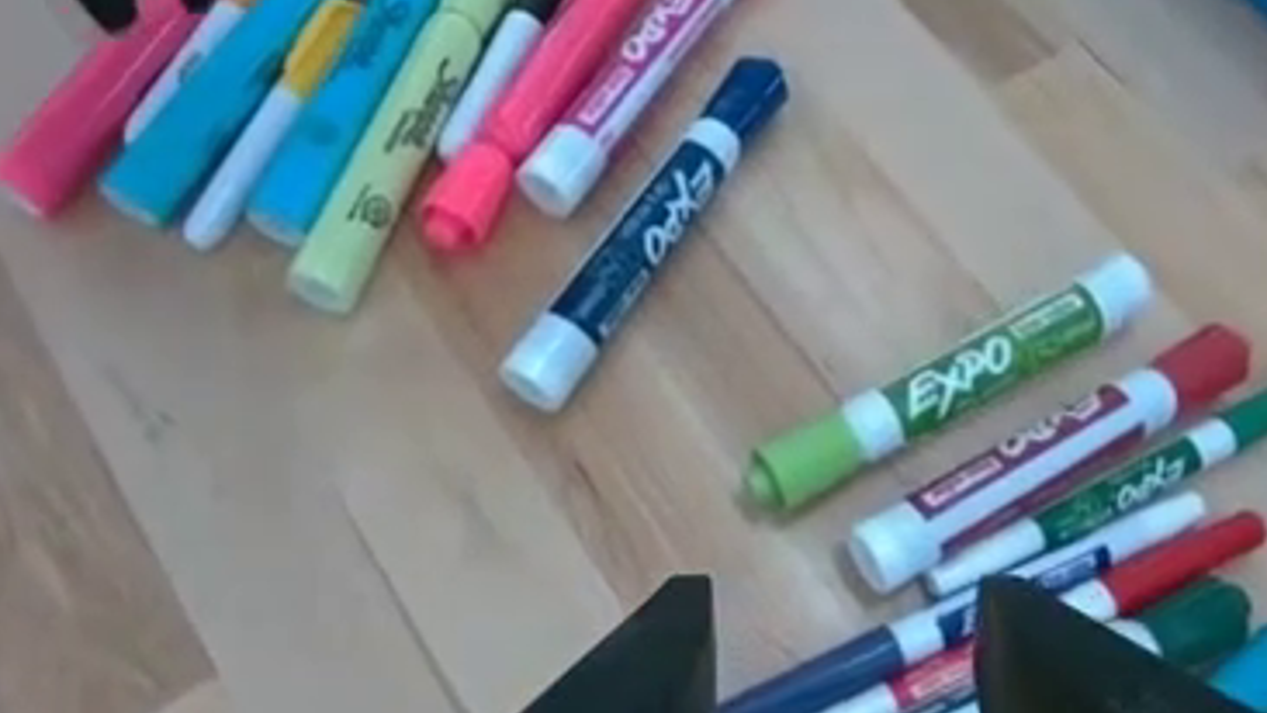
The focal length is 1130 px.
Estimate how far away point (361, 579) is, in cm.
27.3
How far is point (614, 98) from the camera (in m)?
0.311
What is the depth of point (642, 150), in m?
0.325
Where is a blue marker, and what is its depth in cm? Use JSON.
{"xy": [160, 171], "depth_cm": 29.6}
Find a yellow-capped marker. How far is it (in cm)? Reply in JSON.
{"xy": [337, 257], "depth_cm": 28.7}
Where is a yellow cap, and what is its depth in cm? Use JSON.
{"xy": [313, 53], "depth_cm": 31.5}
